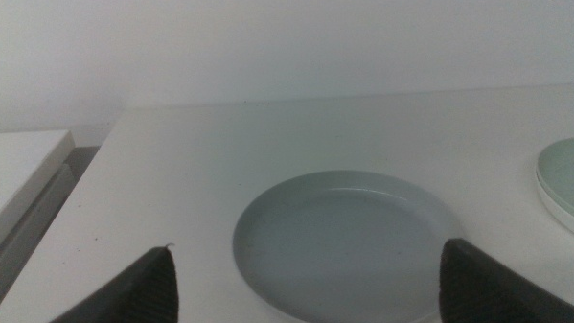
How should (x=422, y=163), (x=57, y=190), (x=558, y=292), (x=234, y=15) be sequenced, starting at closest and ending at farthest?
1. (x=558, y=292)
2. (x=422, y=163)
3. (x=57, y=190)
4. (x=234, y=15)

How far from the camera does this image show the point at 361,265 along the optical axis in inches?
13.32

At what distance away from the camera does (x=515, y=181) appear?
43.1cm

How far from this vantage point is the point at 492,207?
0.40 metres

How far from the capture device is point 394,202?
40.4 cm

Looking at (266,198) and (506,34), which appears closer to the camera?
(266,198)

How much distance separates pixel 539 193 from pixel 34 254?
0.46 meters

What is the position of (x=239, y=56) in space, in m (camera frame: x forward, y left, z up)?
(0.595, 0.065, 0.144)

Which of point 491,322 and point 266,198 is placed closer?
point 491,322

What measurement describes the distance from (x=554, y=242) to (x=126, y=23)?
53.5 cm

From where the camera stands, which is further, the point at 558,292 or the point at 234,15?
the point at 234,15

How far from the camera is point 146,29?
57.1 cm

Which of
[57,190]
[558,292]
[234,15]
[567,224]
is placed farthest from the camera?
[234,15]

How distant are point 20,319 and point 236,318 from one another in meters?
0.16

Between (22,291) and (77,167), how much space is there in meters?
0.26

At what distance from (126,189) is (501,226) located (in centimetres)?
36.0

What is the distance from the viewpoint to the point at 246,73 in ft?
1.99

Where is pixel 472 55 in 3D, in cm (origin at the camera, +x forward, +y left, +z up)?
(61.5, -26.3, 15.1)

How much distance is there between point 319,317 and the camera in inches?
11.73

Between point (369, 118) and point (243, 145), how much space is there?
0.17 metres

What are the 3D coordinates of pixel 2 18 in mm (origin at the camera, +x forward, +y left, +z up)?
(556, 360, 181)

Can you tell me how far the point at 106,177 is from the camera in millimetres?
473

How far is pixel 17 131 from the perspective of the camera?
0.64 m
